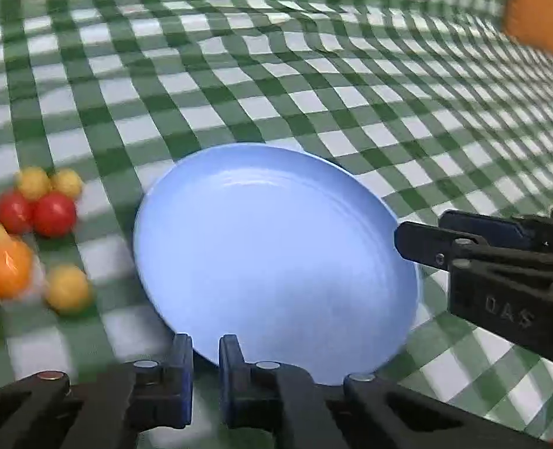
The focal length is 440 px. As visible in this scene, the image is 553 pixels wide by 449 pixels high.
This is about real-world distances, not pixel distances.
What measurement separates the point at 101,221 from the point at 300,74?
0.979 ft

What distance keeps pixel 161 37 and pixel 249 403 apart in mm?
475

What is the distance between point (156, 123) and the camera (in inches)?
14.79

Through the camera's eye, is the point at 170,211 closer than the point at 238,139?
Yes

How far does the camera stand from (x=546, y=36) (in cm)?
93.0

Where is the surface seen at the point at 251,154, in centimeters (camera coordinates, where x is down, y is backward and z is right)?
(-5.7, -35.4, -2.0)

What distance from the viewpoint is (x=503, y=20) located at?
37.15 inches

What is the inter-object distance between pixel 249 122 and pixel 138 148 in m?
0.114

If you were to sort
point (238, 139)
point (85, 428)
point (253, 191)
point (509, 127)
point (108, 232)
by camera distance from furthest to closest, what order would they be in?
point (509, 127) → point (238, 139) → point (253, 191) → point (108, 232) → point (85, 428)

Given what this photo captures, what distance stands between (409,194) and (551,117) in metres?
0.525

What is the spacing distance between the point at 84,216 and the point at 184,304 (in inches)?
4.23

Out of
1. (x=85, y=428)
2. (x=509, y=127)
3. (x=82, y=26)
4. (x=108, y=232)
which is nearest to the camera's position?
(x=85, y=428)

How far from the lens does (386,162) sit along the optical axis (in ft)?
1.444

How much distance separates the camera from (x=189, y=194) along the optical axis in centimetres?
32.4

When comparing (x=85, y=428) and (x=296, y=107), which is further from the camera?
(x=296, y=107)

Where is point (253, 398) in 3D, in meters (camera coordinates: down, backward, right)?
(0.040, -0.093, -0.004)

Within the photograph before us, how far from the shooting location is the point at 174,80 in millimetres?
426

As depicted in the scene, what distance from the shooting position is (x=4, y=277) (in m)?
0.226

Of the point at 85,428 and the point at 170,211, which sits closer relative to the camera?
the point at 85,428

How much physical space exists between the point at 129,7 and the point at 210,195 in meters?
0.345

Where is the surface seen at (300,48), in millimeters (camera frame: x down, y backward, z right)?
(-228, -537, 36)

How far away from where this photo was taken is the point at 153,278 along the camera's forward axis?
261 mm

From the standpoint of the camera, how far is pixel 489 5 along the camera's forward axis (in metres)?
0.891
